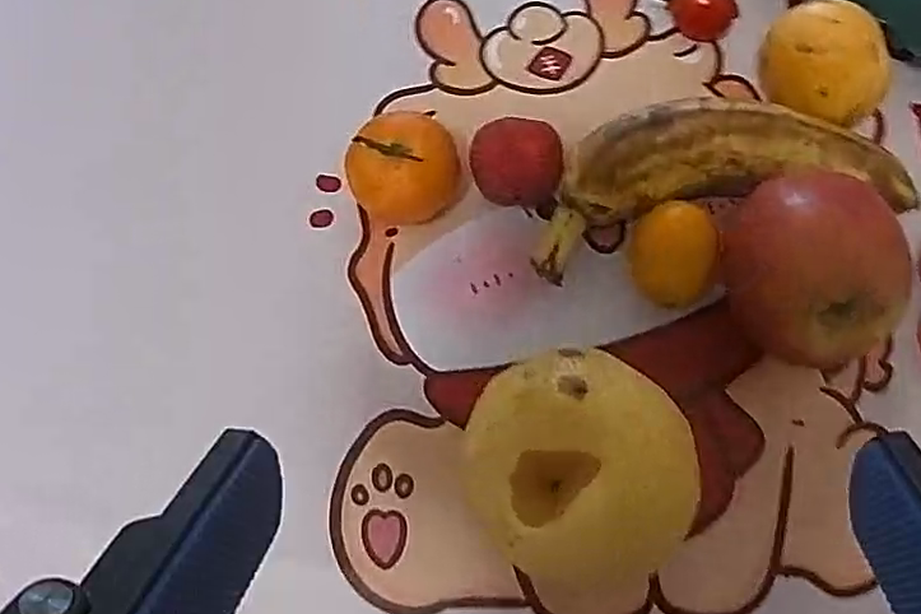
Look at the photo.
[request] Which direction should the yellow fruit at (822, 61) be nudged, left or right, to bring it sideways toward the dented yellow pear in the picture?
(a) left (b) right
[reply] a
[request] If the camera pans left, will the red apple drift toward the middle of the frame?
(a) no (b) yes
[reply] a
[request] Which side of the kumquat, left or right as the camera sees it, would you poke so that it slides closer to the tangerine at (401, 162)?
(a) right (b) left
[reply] a
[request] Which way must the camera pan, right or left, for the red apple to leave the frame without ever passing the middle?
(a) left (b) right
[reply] a
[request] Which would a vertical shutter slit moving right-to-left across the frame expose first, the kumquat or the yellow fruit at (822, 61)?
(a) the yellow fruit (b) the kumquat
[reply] a
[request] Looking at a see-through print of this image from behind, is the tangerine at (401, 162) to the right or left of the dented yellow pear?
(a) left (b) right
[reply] b
